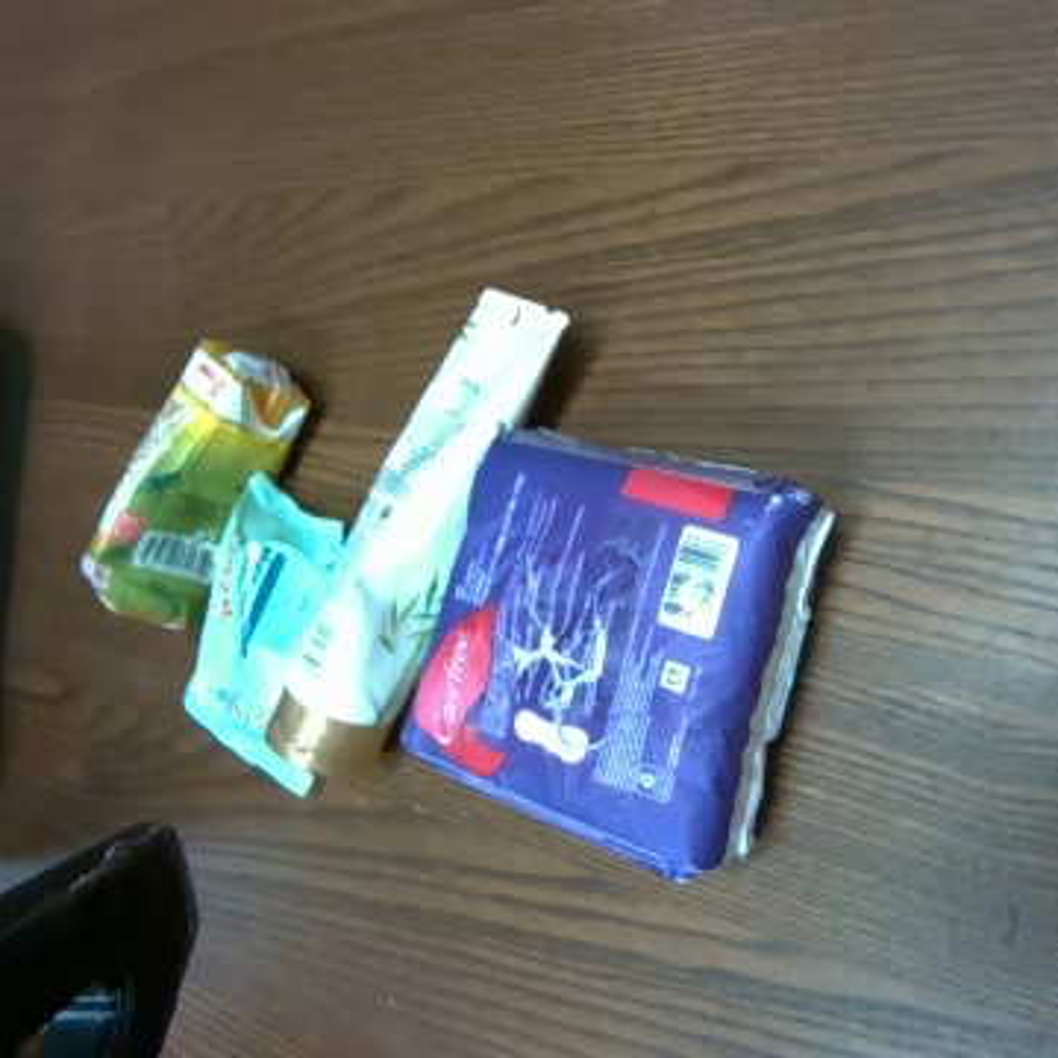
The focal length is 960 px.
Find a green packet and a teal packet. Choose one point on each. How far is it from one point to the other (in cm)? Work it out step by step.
Green packet: at (227, 424), depth ≈ 43.2 cm
Teal packet: at (280, 548), depth ≈ 42.8 cm
Gap across the image ≈ 6.2 cm
Depth gap = 43.2 - 42.8 = 0.4 cm
Distance = sqrt(gap across the image^2 + depth gap^2) = sqrt(6.2^2 + 0.4^2) = 6.2 cm
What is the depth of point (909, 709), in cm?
32.0
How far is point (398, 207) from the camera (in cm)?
45.9
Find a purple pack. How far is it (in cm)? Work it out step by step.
Location: (612, 659)
Edge pixels: (566, 828), (663, 456)
Size in pixels = sqrt((663 - 566)^2 + (828 - 456)^2) = 384 px
Physical size ≈ 12.7 cm
Distance = focal length * physical size / size in pixels = 960 * 12.7 / 384 = 31.8 cm
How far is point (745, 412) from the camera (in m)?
0.36
